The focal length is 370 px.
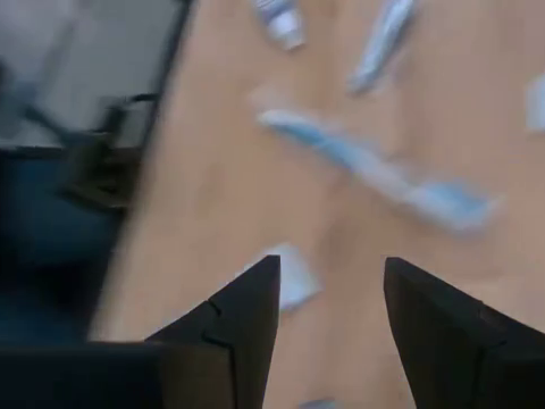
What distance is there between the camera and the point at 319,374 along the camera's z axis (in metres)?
0.183

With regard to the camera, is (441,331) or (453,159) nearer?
(441,331)

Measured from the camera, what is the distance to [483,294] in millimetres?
168

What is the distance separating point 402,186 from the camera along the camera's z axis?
207 mm

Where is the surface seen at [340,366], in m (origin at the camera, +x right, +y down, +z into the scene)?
(0.034, 0.081, 0.181)

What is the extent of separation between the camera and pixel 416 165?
8.23 inches

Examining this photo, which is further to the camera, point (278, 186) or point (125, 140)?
point (125, 140)

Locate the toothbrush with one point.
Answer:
(382, 170)

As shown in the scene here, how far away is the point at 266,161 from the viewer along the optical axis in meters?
0.253

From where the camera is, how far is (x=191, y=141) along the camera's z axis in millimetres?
290

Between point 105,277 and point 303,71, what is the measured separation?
0.206 m

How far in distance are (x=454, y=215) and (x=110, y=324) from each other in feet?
0.729

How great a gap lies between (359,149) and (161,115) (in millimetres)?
175

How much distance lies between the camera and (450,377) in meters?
0.067

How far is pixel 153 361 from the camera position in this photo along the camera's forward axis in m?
0.035

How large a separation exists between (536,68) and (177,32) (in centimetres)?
30.3

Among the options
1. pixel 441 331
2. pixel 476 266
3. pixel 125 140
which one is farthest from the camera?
pixel 125 140

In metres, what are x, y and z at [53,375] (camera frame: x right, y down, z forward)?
(-0.020, 0.016, 0.036)
